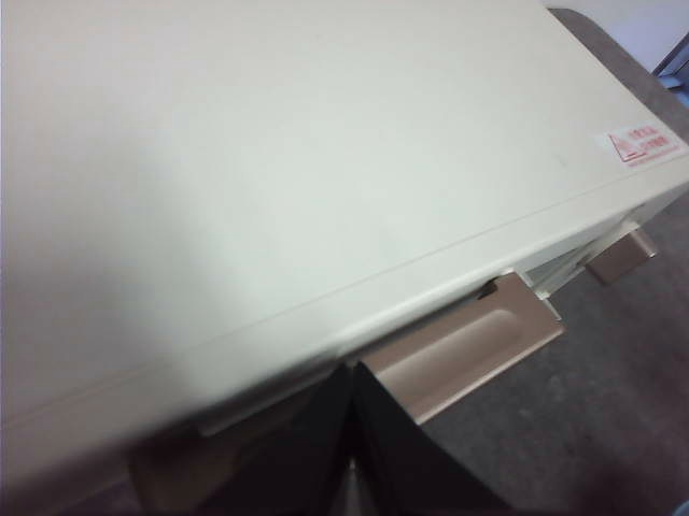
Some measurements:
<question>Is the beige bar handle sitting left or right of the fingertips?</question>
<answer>That's right.</answer>
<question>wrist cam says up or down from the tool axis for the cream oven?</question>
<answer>Up, in the image.</answer>
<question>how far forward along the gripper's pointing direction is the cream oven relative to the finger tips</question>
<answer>5.0 cm more.</answer>
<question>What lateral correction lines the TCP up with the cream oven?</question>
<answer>Close to 2.7 cm left.</answer>
